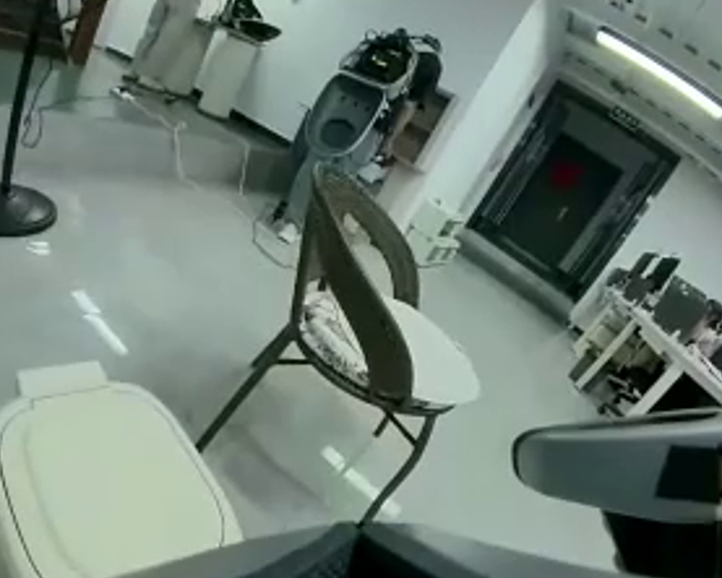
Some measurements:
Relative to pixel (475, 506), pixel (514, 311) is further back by 2678mm.
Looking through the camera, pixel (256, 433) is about 971mm away.
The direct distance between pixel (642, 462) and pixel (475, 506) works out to 1211mm.
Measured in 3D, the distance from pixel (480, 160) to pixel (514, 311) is 1537mm.
